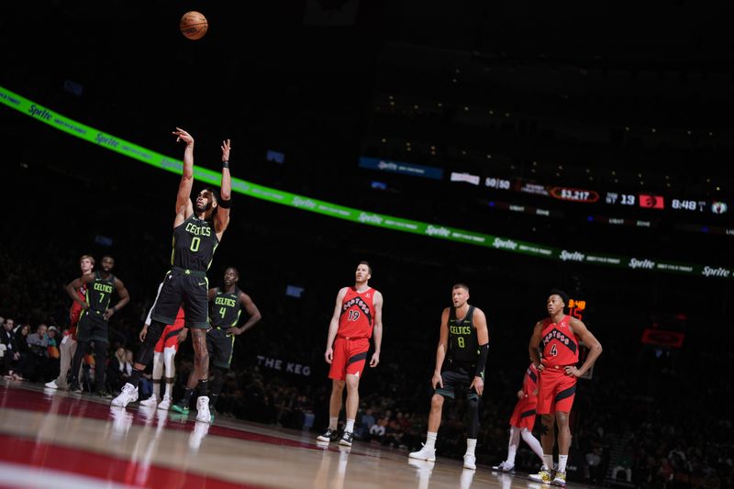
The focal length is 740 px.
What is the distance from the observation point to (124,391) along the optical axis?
25.0 feet

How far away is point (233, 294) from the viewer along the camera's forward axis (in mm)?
11477

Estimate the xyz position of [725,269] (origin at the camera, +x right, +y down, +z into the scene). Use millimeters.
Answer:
(13667, 945, 28297)

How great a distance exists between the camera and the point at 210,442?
206 inches

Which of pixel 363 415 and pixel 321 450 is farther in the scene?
pixel 363 415

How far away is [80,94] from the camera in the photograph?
26.3 m

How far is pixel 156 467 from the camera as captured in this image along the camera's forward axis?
10.8 feet

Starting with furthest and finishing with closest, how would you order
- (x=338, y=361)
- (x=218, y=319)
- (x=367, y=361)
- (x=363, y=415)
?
(x=367, y=361) > (x=363, y=415) > (x=218, y=319) > (x=338, y=361)

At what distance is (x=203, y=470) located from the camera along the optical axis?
3.50 m

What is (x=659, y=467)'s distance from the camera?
61.1ft

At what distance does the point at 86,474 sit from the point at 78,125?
81.2 ft

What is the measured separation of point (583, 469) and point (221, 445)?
42.8 ft

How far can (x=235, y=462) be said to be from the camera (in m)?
4.15

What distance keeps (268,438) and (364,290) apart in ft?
8.24

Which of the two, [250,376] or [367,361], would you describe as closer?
[250,376]

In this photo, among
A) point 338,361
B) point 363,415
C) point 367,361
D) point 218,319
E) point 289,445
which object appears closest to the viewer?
point 289,445

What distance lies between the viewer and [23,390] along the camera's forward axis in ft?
26.2

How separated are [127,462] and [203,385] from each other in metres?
5.09

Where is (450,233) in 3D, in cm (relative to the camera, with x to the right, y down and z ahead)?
(347, -45, 3062)

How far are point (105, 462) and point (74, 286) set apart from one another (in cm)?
915

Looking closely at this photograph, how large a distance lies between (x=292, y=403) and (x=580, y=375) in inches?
475

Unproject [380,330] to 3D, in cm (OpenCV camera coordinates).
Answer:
(17, 109, 940)
